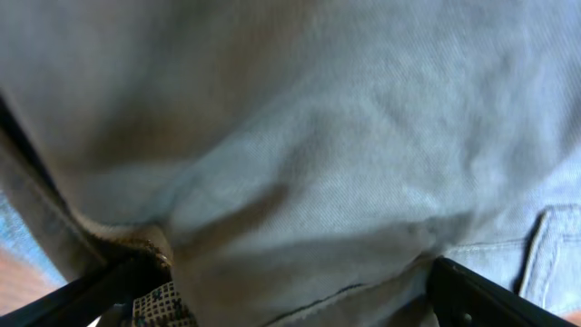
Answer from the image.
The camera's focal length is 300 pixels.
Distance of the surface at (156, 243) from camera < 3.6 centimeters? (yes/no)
no
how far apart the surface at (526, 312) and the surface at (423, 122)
about 5.1 centimeters
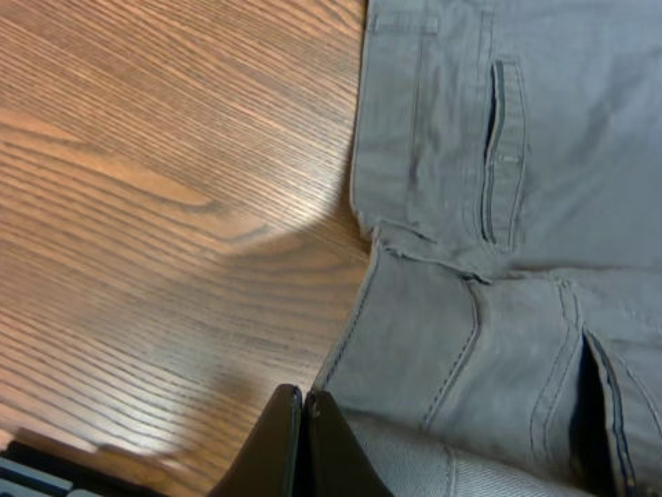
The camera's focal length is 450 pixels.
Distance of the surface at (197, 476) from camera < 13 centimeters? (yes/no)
no
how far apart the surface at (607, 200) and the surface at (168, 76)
about 32.7 centimeters
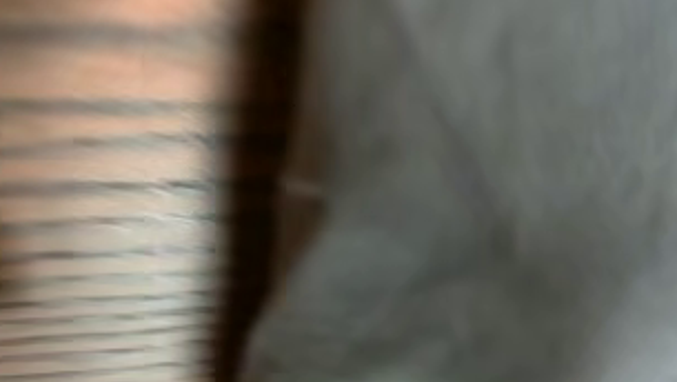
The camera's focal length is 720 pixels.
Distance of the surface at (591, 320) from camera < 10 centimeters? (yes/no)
no
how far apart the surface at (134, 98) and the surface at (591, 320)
about 9.0 centimeters
